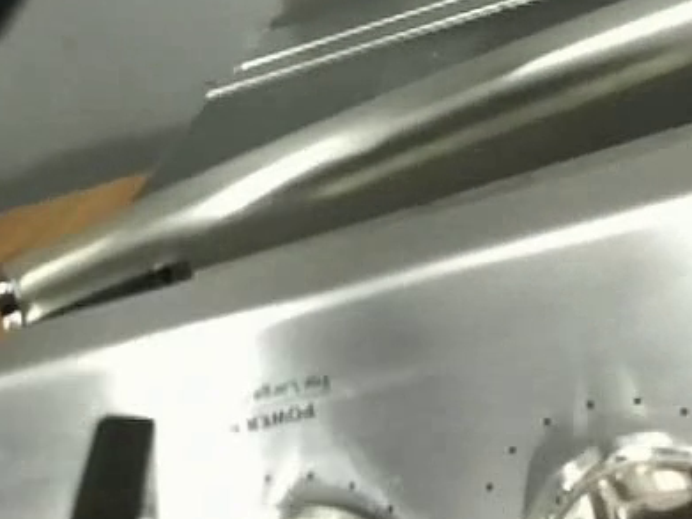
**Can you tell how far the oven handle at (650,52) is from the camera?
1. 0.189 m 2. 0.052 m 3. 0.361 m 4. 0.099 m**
3

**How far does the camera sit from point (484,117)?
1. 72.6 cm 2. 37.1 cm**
2

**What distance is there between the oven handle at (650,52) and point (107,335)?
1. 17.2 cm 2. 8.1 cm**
1

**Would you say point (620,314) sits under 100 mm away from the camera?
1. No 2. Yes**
1

